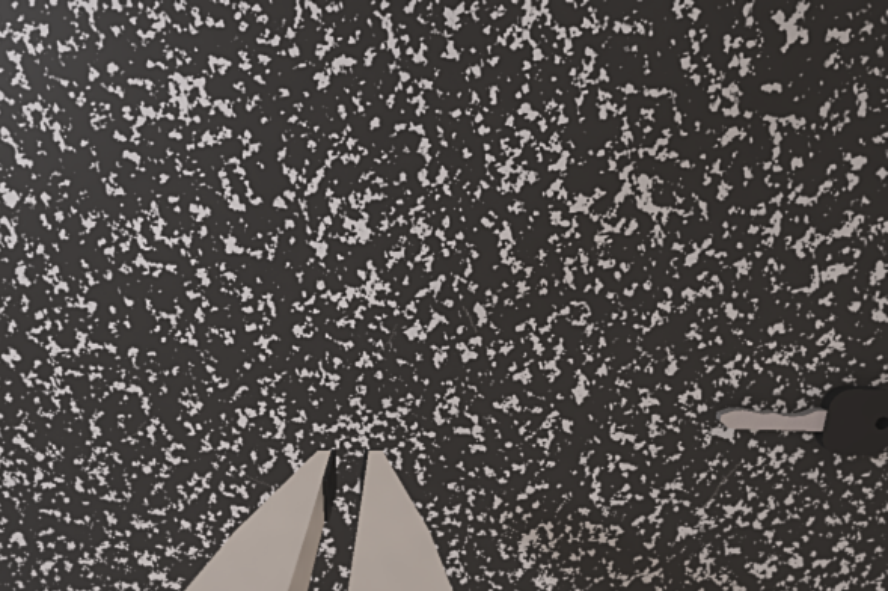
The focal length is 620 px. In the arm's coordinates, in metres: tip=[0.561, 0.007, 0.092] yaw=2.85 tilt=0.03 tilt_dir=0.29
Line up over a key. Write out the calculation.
Key: at (829, 422)
Going straight down, the gripper lands at: (361, 425)
Offset right in the image ~ 0.138 m
Offset up in the image ~ 0.003 m
Image right, in the arm's axes = (cos(yaw), sin(yaw)) = (cos(2.85), sin(2.85)) = (-0.958, 0.287)
Image up, in the arm's axes = (-sin(yaw), cos(yaw)) = (-0.287, -0.958)
Move = offset right * image right + offset up * image up = 0.138 * (-0.958, 0.287) + 0.003 * (-0.287, -0.958) = (-0.133, 0.037) m
Target = tip + move = (0.561, 0.007) + (-0.133, 0.037) = (0.428, 0.044) m
Distance to move = sqrt((-0.133)**2 + 0.037**2) = 0.138 m
Lined up to begin with (within 0.02 m)? 0.138 >= 0.02, so no
